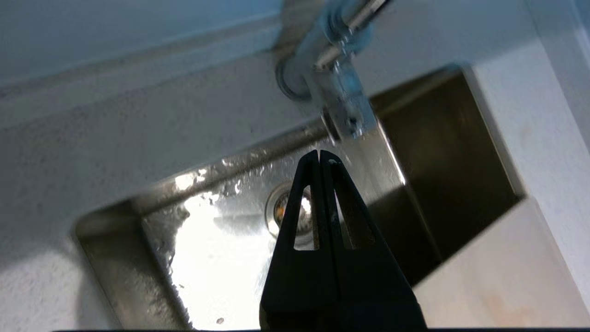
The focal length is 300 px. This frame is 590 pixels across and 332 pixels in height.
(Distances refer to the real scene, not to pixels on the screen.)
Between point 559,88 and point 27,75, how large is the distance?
679mm

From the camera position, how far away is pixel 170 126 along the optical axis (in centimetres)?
31.2

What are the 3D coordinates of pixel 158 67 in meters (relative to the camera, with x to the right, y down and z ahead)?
(-0.133, -0.098, 0.287)

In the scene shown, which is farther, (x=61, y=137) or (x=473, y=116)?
(x=473, y=116)

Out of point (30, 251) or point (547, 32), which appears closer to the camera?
point (30, 251)

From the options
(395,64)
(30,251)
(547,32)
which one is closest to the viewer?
(30,251)

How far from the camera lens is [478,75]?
0.408 m

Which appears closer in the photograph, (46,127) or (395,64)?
(46,127)

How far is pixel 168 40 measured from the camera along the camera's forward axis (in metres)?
0.278

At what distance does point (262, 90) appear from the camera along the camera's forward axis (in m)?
0.334

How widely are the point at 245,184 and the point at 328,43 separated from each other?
340 millimetres

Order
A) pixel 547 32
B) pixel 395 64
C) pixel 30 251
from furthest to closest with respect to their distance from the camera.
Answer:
pixel 547 32, pixel 395 64, pixel 30 251

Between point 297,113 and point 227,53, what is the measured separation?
9.7 cm

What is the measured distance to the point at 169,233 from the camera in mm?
492

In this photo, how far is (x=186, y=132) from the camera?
1.030ft

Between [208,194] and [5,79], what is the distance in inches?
12.08

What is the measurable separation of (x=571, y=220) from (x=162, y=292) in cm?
64.6

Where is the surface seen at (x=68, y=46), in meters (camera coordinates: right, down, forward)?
(-0.185, -0.100, 0.241)

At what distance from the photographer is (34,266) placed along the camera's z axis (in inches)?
10.35

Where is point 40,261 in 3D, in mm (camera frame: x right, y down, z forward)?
(-229, 83, 265)

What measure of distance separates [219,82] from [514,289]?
47.9cm

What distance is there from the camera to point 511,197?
42.6cm

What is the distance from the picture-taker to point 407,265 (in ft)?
1.937
